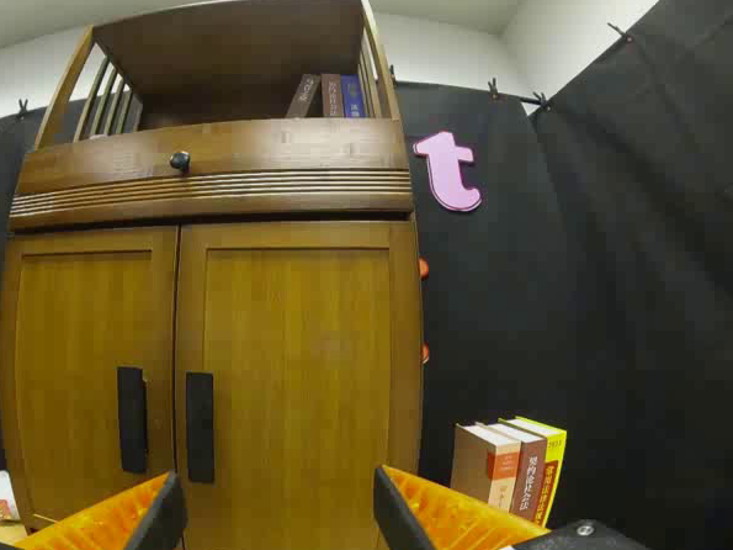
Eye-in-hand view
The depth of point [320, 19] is 65.6 centimetres.
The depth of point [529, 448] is 47.4 centimetres.
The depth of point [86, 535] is 7.2 centimetres.
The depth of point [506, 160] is 124.0 centimetres.
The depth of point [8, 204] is 88.9 centimetres.
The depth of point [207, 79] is 78.0 centimetres.
